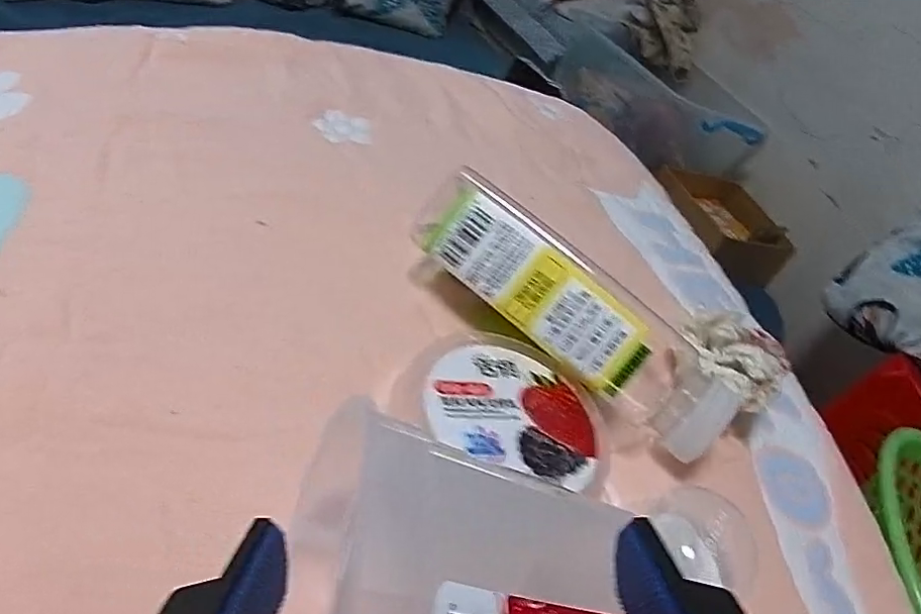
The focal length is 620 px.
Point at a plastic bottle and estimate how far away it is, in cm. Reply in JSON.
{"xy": [586, 319], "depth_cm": 25.3}
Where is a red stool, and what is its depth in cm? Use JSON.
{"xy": [894, 397], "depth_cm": 66.0}
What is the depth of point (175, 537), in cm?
18.0
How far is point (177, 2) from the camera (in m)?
1.22
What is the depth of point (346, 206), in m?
0.32
